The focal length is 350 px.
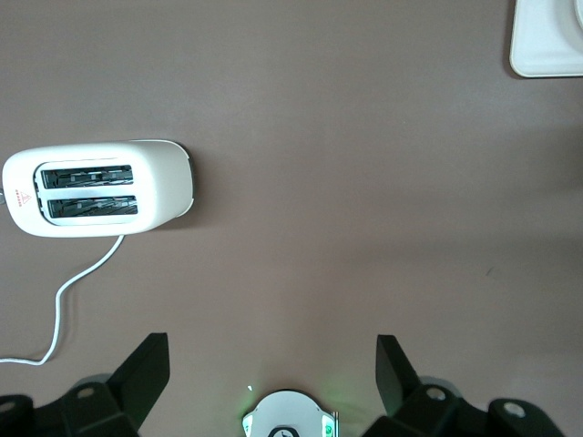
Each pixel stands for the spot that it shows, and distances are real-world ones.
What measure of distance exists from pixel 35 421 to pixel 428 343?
0.70m

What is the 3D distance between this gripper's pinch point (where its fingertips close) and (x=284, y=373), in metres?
0.60

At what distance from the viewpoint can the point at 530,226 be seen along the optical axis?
0.63 meters

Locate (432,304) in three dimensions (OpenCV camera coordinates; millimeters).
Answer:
(261, 156, 667)

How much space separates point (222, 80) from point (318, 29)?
0.18 m

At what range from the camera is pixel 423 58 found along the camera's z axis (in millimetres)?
576

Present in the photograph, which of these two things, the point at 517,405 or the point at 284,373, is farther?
the point at 284,373

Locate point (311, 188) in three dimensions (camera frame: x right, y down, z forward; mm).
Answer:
(30, -60, 629)

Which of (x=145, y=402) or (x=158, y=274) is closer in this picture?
(x=145, y=402)

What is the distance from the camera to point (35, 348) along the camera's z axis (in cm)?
71.8

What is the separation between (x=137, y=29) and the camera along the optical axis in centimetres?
58.3

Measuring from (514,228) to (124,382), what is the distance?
2.253ft

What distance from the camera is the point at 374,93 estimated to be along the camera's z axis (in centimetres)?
59.0

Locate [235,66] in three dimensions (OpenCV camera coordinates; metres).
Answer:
(-0.099, -0.261, 0.590)

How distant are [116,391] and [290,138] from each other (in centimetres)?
53.9

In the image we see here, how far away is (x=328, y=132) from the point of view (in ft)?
1.99

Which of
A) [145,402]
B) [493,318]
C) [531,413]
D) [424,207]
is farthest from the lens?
[493,318]

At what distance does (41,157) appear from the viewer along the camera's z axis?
0.47 m

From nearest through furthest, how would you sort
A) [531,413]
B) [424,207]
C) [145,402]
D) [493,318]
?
[531,413]
[145,402]
[424,207]
[493,318]

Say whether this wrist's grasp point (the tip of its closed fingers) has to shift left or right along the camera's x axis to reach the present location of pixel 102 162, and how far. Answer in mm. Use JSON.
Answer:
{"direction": "left", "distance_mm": 246}

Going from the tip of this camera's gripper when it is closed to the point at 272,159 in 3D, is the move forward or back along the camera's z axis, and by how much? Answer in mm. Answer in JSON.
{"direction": "forward", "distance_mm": 456}

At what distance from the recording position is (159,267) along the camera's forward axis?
0.67 m

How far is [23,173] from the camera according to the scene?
0.47m

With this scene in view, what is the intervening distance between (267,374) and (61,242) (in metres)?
0.48

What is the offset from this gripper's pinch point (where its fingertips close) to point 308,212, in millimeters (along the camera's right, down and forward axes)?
(35, -80, 474)

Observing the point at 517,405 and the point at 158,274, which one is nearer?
the point at 517,405

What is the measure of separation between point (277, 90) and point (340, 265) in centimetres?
32.9
